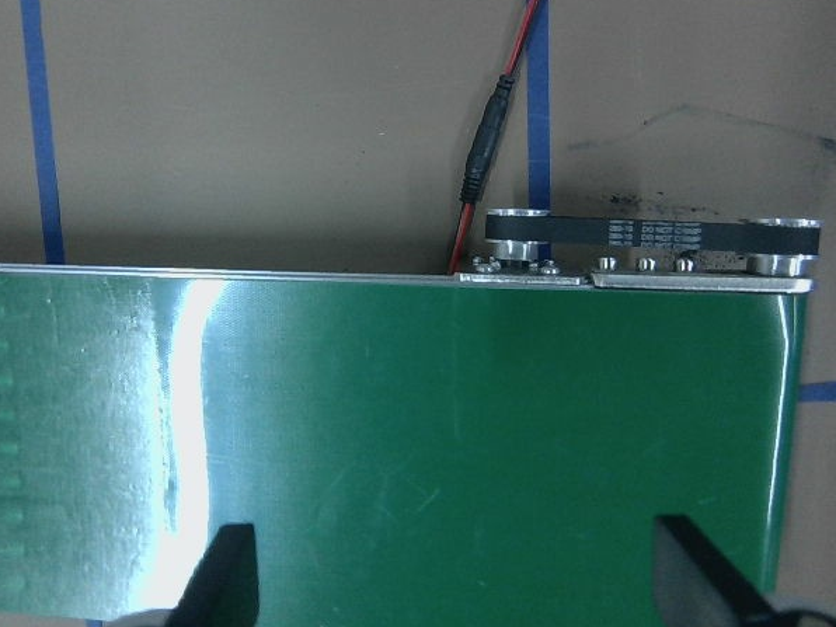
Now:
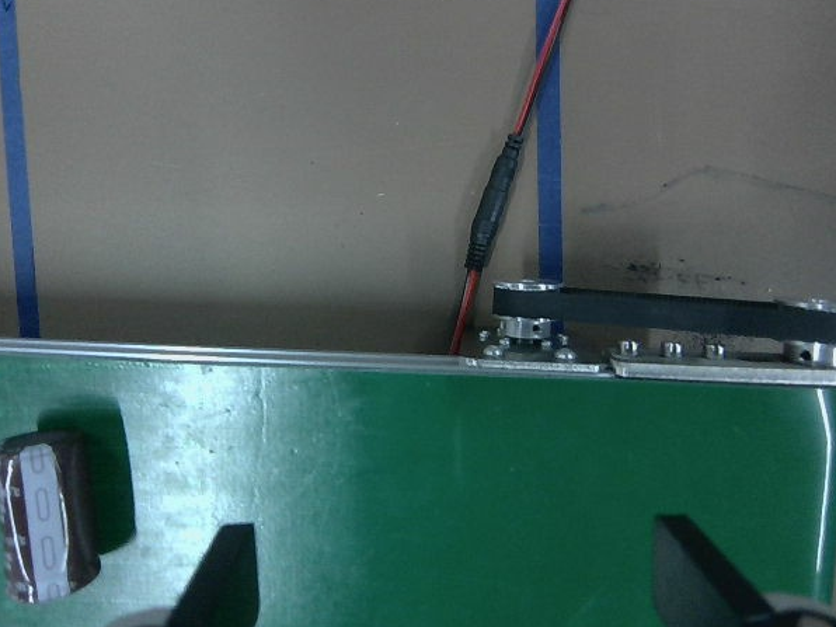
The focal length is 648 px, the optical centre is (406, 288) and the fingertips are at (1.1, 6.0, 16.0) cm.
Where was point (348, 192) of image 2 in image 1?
[351, 132]
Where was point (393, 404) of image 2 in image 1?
[389, 316]
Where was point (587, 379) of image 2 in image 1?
[568, 289]
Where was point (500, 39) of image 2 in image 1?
out of view
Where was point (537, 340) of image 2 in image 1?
[526, 262]
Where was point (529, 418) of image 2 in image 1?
[516, 327]
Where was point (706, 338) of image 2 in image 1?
[677, 254]
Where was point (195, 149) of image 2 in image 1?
[207, 92]
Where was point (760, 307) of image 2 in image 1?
[728, 225]
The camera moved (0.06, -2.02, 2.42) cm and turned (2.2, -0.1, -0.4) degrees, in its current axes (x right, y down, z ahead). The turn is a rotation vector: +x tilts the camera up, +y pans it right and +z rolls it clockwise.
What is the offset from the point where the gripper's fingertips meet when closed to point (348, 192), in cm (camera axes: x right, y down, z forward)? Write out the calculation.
In image 1: (351, 132)
Lens distortion: small
With the camera's turn undone = (351, 132) rotated by (-2.2, 0.1, 0.4) degrees = (354, 158)
Parallax in y = 158 − 192 = -34 px
Pixels from centre = 158 − 288 = -130 px
Depth = (focal length × move down − pixels from centre × move ahead) ÷ parallax = (648 × (-2.02) − (-130) × 2.42) ÷ (-34) = (-1308.96 − (-314.6)) ÷ (-34) = -994.36 ÷ (-34) = 29.2 cm
Right of the camera = (x − centre x) × depth ÷ focal length = (348 − 406) × 29.2 ÷ 648 = -2.6 cm
Down from the camera = (y − centre y) × depth ÷ focal length = (192 − 288) × 29.2 ÷ 648 = -4.3 cm
Offset = (right, down, depth) − fingertips = (-2.6, -4.3, 29.2) − (1.1, 6.0, 16.0) = (-3.7, -10.3, 13.2) cm
Is that point where the fingertips would close? no
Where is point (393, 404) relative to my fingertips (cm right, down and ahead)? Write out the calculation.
In image 1: (389, 316)
Lens distortion: small
With the camera's turn undone = (389, 316) rotated by (-2.2, 0.1, 0.4) degrees = (390, 341)
Parallax in y = 341 − 404 = -63 px
Pixels from centre = 341 − 288 = 53 px
Depth = (focal length × move down − pixels from centre × move ahead) ÷ parallax = (648 × (-2.02) − 53 × 2.42) ÷ (-63) = (-1308.96 − 128.26) ÷ (-63) = -1437.22 ÷ (-63) = 22.8 cm
Right of the camera = (x − centre x) × depth ÷ focal length = (393 − 406) × 22.8 ÷ 648 = -0.5 cm
Down from the camera = (y − centre y) × depth ÷ focal length = (404 − 288) × 22.8 ÷ 648 = 4.1 cm
Offset = (right, down, depth) − fingertips = (-0.5, 4.1, 22.8) − (1.1, 6.0, 16.0) = (-1.6, -1.9, 6.8) cm
Is that point where the fingertips would close? no
